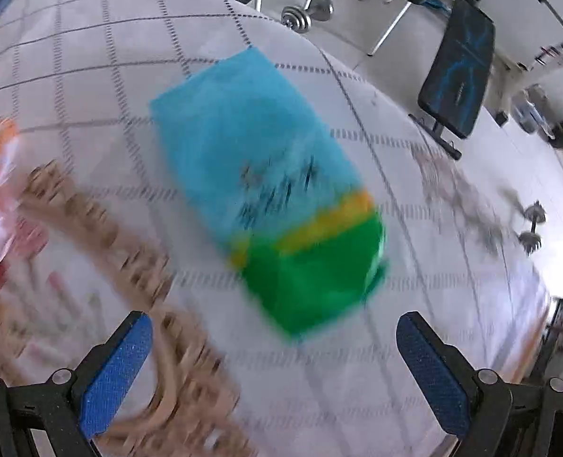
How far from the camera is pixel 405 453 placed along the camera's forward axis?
22.0 centimetres

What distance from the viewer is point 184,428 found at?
18.5 centimetres

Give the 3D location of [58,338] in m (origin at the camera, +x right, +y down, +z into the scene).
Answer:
(-0.177, 0.088, 0.170)

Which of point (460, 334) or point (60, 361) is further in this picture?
point (460, 334)

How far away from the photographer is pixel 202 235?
196 millimetres

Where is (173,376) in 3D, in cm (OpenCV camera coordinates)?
(-8.0, 11.0, 18.7)

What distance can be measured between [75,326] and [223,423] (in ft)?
0.456

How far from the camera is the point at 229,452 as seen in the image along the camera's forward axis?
190 millimetres

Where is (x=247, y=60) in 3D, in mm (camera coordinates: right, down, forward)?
(-25, -128, 194)

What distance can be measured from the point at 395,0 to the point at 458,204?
1.604 meters

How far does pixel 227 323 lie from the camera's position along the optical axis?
196 mm

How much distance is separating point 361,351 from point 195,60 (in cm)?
27.0

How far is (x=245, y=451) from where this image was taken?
19.2 centimetres

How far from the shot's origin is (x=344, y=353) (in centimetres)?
21.1

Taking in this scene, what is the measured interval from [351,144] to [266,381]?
0.637 feet

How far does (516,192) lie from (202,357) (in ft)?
5.754

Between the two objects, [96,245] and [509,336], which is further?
[509,336]

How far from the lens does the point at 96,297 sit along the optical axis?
0.179m

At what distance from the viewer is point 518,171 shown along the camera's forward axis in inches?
49.25

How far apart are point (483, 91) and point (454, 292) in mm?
1312
